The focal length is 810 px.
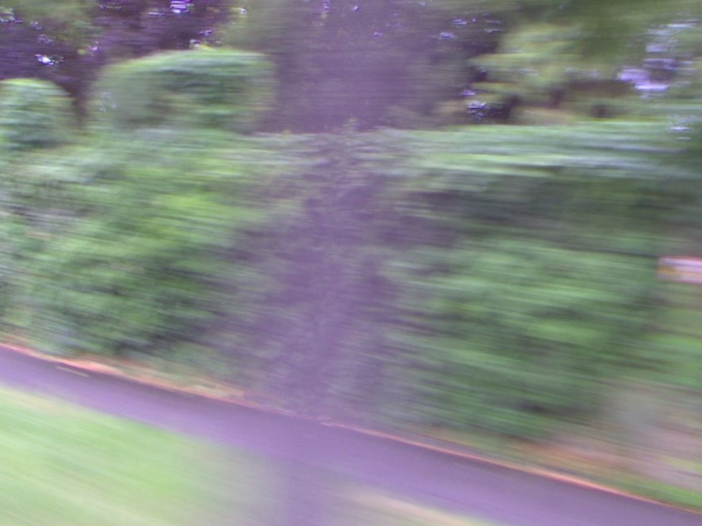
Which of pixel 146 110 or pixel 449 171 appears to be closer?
pixel 449 171

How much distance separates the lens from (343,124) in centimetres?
216

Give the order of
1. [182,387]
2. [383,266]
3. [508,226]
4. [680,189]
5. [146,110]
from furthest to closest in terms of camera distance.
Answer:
[146,110] → [182,387] → [508,226] → [680,189] → [383,266]

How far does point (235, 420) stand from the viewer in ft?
24.3

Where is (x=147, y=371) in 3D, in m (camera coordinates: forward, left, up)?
(8.98, 2.25, -1.15)

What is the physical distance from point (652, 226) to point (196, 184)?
4.86 meters

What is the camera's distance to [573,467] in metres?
6.51

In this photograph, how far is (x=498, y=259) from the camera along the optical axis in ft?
22.9

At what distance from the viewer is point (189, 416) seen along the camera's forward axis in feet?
24.3

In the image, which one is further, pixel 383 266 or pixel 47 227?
pixel 47 227

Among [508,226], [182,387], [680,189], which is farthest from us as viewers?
[182,387]

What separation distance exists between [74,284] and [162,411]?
2.64 meters

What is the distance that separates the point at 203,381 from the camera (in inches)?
342

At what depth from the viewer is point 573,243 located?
275 inches

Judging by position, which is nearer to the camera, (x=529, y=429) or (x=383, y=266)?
(x=383, y=266)

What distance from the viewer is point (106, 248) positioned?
9055 millimetres

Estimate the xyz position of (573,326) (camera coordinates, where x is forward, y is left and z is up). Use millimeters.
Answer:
(6566, -1812, -503)

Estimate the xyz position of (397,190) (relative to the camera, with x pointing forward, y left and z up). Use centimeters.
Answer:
(220, -12, 19)

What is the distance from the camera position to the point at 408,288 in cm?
715

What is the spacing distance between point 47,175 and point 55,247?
0.89 meters

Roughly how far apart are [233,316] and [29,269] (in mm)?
2957

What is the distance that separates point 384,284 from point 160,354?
290 inches

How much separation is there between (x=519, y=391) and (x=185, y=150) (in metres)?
4.84
